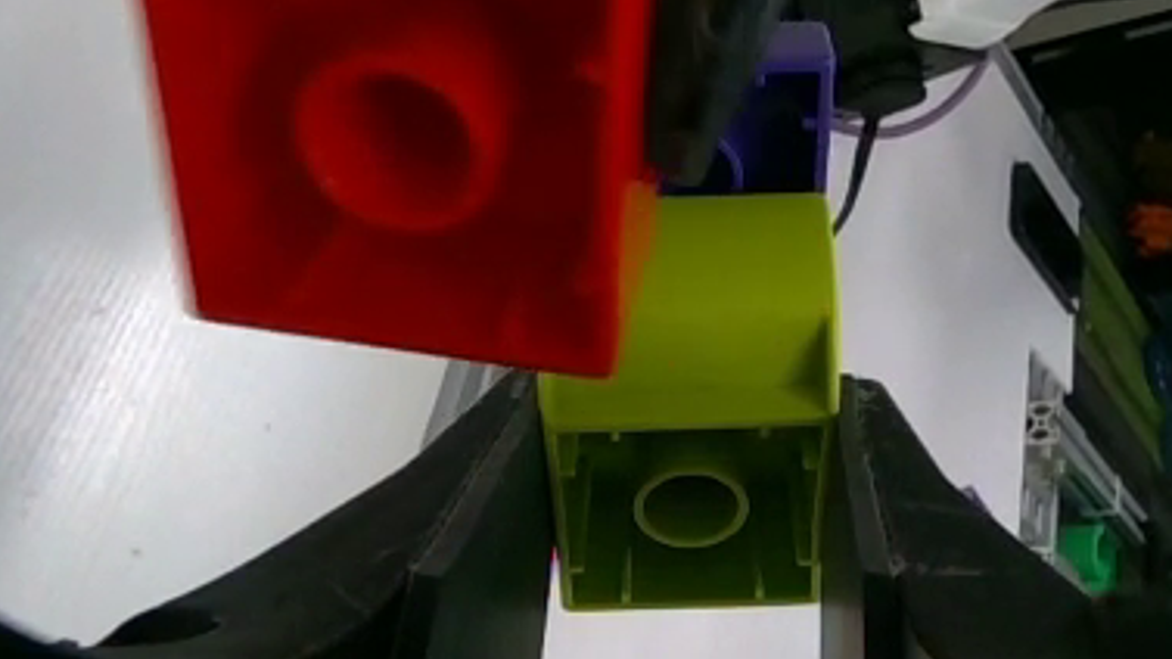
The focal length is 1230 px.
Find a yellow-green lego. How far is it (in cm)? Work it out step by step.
Position in the image: (688, 455)
Opposite edges: (542, 406), (837, 397)
Size in pixels = √((837 − 542)² + (406 − 397)²) = 295 px
Actual size ≈ 3.1 cm
Distance = focal length × actual size / size in pixels = 1230 × 3.1 / 295 = 12.9 cm
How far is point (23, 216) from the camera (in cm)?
33.1
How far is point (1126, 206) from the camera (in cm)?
440.3
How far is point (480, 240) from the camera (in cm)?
8.5
